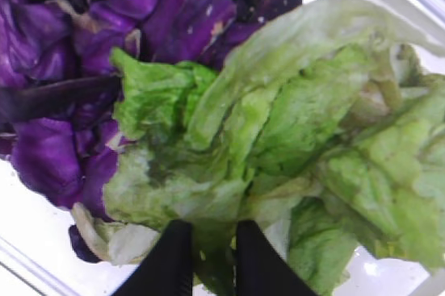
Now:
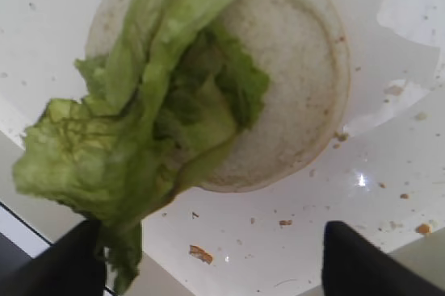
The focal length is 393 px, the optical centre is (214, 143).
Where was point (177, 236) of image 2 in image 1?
out of view
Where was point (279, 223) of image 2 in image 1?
out of view
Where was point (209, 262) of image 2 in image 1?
out of view
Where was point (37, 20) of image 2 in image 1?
out of view
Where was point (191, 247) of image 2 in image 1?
out of view
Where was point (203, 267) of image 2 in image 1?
out of view
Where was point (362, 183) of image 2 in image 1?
out of view
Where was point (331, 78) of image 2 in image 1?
out of view
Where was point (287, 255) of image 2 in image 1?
out of view
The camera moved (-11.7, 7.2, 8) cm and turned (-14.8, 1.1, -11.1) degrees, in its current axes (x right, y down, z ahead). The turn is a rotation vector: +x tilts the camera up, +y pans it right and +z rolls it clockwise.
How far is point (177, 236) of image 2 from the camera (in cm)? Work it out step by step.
Same point in image 1: out of view, so can't triangulate
Depth by eye ≈ 20.0 cm
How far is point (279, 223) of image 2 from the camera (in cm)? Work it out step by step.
Same point in image 1: out of view, so can't triangulate
Depth by eye ≈ 18.1 cm
